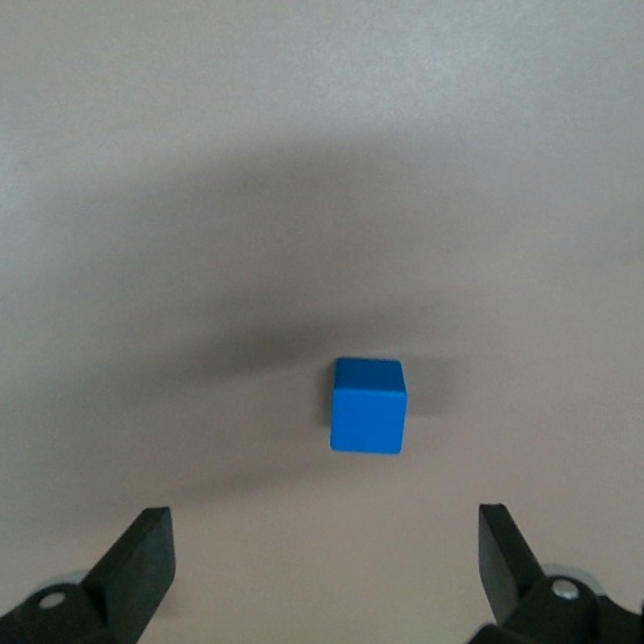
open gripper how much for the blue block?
0.052 m
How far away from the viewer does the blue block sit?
0.349 m
